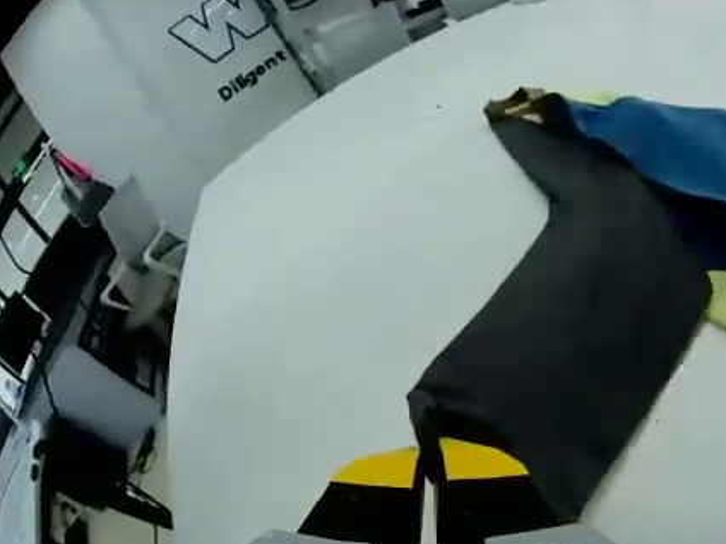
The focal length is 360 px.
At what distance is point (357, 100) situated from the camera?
0.726 m

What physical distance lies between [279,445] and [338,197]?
288mm

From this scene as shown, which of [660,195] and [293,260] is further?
[293,260]

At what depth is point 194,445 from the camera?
11.01 inches

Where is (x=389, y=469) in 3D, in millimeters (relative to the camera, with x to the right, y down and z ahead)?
(6, 52, 86)

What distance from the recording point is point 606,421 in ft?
0.398

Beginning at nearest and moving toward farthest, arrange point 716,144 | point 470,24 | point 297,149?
point 716,144
point 297,149
point 470,24

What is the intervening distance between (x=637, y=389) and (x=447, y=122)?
382mm

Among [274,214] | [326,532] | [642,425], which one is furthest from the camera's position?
[274,214]

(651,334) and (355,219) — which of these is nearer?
(651,334)

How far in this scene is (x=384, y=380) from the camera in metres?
0.221

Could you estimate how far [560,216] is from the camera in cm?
21.5

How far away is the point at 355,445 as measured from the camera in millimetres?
201

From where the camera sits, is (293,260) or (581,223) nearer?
(581,223)

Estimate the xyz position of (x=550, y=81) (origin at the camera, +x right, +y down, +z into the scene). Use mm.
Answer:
(229, -248, 372)

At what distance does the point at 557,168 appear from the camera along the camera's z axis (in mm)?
248

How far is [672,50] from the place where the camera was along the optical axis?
295 mm

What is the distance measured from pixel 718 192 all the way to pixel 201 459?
43.7cm

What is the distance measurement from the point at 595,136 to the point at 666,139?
0.207 ft

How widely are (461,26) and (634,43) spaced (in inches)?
25.83

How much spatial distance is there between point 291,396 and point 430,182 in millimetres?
232

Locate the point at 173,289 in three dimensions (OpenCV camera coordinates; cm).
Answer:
(-96.0, 8.2, 165.8)

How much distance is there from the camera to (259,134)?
8.056 feet
